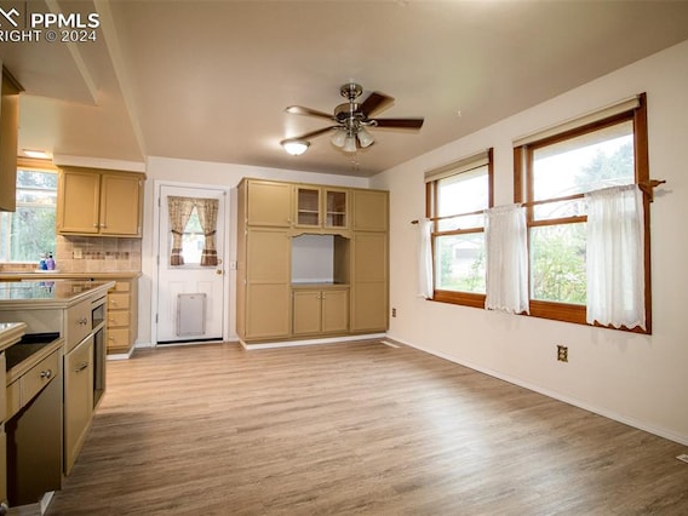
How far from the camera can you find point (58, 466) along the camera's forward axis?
1552 millimetres

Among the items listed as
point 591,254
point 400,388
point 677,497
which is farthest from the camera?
point 400,388

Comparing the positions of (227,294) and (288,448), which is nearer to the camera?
(288,448)

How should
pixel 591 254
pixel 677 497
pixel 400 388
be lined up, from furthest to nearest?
1. pixel 400 388
2. pixel 591 254
3. pixel 677 497

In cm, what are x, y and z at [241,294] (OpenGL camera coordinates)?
(-137, -49, -465)

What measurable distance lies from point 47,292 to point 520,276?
3.43 metres

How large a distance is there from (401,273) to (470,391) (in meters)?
2.17

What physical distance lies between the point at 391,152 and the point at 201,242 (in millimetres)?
2874

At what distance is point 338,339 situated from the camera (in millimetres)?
4999

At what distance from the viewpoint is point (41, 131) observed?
3.30m

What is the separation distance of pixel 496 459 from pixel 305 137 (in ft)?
8.74

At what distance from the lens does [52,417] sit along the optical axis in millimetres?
1547

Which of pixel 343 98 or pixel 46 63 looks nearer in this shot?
pixel 46 63

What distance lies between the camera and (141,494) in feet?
5.50

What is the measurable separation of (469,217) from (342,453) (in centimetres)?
284

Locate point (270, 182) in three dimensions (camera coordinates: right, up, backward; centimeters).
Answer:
(-96, 98, -456)

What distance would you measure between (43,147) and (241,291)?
2692 mm

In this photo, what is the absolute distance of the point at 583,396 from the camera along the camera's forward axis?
2781 mm

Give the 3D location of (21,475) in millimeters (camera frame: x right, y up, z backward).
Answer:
(-1388, -935, -1475)

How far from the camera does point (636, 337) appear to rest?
97.9 inches

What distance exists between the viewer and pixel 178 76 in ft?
8.66

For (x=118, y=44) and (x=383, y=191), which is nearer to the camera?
(x=118, y=44)

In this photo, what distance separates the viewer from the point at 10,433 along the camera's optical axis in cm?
146
